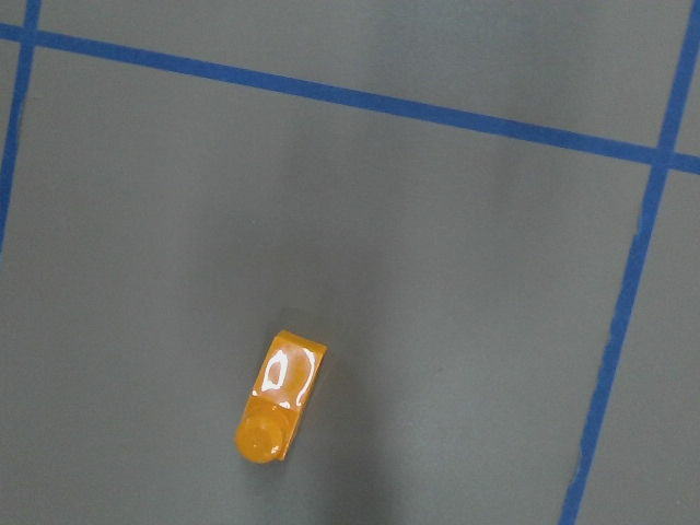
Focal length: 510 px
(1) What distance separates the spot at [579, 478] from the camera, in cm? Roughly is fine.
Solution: 31 centimeters
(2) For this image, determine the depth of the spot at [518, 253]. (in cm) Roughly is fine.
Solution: 31 centimeters
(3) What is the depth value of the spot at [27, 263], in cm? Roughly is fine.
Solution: 34 centimeters
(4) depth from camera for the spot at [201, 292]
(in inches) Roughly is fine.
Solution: 13 inches
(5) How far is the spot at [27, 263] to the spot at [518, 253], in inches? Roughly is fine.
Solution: 13 inches
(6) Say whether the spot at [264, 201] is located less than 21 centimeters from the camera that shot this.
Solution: no
